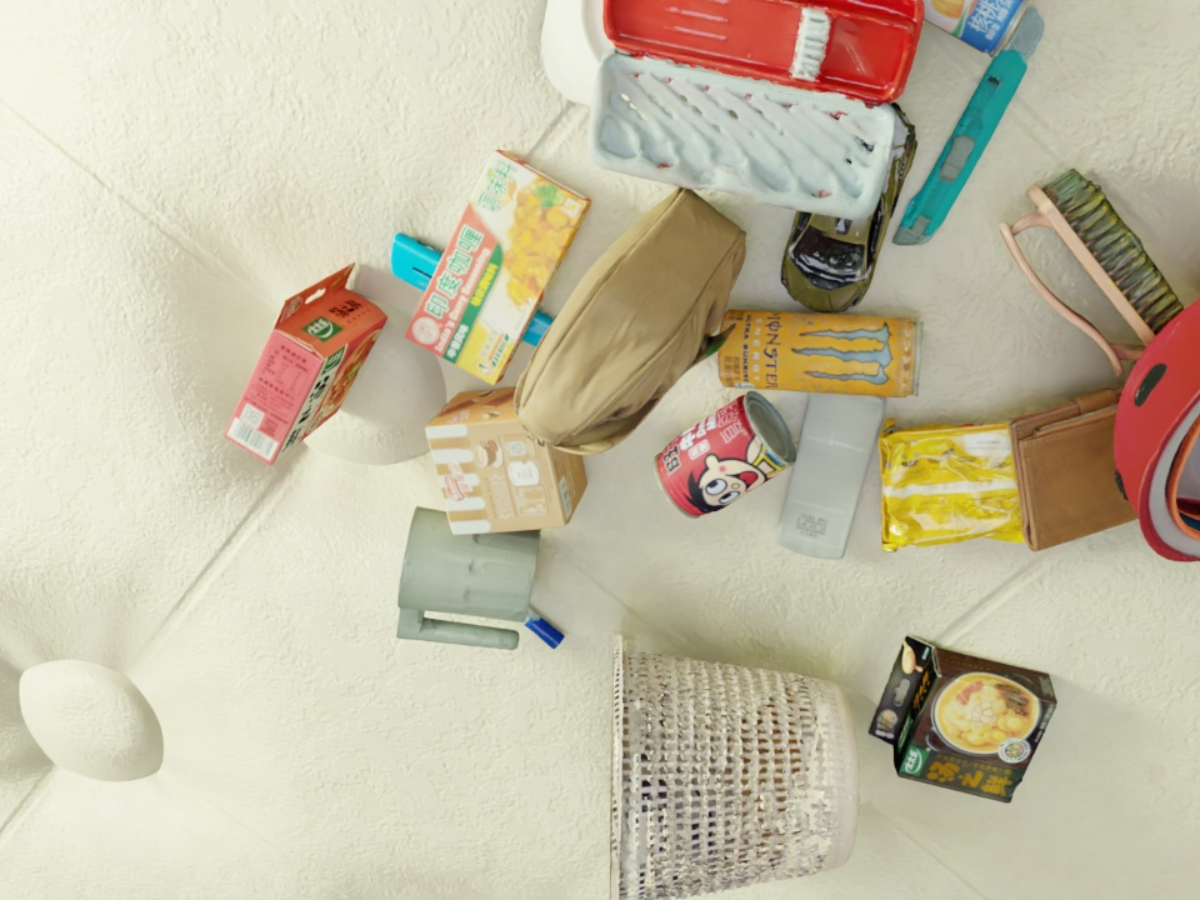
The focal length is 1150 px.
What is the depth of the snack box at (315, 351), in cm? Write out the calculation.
Endpoints: (354, 266), (252, 454)
True size: about 16.2 cm
Apparent size = sqrt((354 - 252)^2 + (454 - 266)^2) = 214 px
Depth = focal length * true size / apparent size = 1150 * 16.2 / 214 = 87.1 cm
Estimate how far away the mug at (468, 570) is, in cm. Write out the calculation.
Endpoints: (401, 571), (532, 590)
True size: about 10.9 cm
Apparent size = sqrt((532 - 401)^2 + (590 - 571)^2) = 132 px
Depth = focal length * true size / apparent size = 1150 * 10.9 / 132 = 95.0 cm
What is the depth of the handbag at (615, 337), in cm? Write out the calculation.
Endpoints: (734, 222), (532, 437)
True size: about 20.0 cm
Apparent size = sqrt((734 - 532)^2 + (437 - 222)^2) = 295 px
Depth = focal length * true size / apparent size = 1150 * 20.0 / 295 = 78.0 cm
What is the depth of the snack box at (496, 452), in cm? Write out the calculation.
Endpoints: (432, 461), (584, 461)
True size: about 11.8 cm
Apparent size = 584 - 432 = 152 px
Depth = focal length * true size / apparent size = 1150 * 11.8 / 152 = 89.3 cm
